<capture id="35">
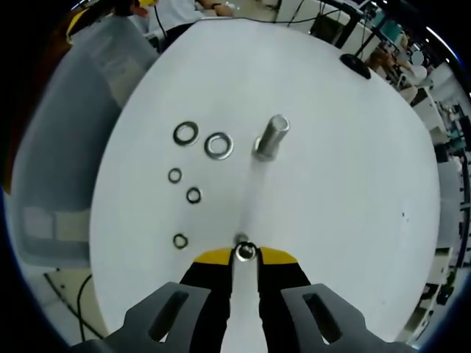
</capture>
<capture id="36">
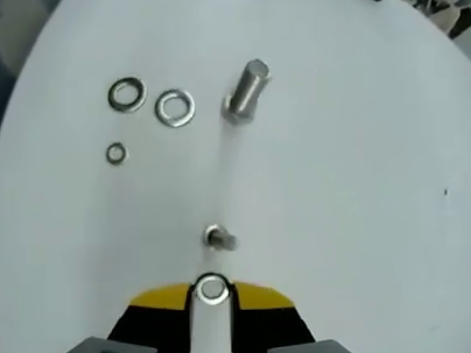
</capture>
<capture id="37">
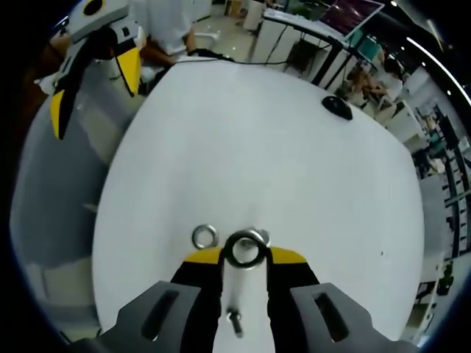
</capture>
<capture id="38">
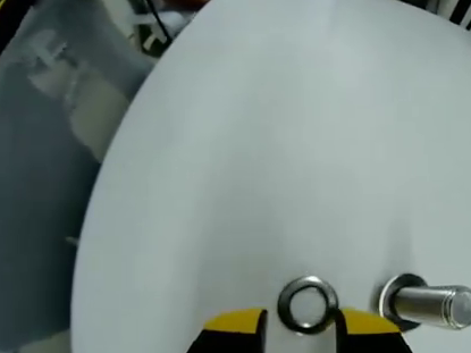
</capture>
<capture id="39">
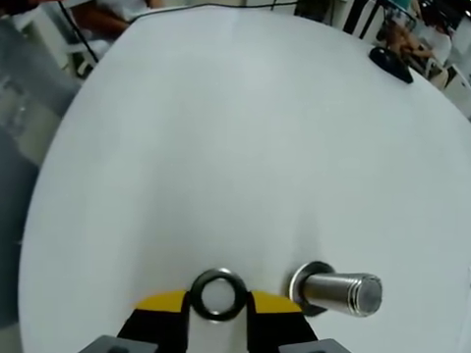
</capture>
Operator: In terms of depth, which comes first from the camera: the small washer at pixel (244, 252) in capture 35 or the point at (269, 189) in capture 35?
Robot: small washer at pixel (244, 252) in capture 35
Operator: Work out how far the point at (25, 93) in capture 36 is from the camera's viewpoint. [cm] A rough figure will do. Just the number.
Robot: 17
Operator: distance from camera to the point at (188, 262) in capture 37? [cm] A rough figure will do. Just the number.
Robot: 8
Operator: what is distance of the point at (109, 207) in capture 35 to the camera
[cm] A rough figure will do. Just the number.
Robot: 16
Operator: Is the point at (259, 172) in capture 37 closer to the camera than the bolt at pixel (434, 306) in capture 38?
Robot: Nope.
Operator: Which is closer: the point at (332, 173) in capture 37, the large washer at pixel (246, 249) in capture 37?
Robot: large washer at pixel (246, 249) in capture 37
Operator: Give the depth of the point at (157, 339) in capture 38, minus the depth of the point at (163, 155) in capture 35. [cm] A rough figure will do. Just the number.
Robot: -5
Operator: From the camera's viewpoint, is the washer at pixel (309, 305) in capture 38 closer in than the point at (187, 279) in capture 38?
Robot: Yep.
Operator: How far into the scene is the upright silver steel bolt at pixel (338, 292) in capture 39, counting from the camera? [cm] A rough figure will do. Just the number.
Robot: 7
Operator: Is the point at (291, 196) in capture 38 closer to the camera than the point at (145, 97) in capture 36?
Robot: Yep.
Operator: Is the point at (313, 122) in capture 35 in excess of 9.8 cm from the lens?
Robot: Yep.
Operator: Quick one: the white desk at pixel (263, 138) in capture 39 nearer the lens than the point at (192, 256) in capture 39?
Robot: Nope.
